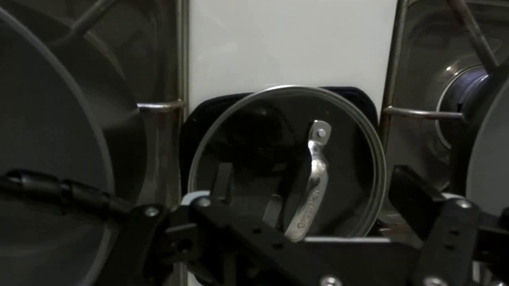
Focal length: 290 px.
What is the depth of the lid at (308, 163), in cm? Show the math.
Physical size: about 16.7 cm
Edges: (215, 120), (382, 198)
Apparent size = sqrt((382 - 215)^2 + (198 - 120)^2) = 184 px
Depth = focal length * physical size / apparent size = 290 * 16.7 / 184 = 26.3 cm
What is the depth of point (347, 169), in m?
0.26
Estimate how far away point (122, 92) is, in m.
0.16
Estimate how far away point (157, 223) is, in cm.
10.0
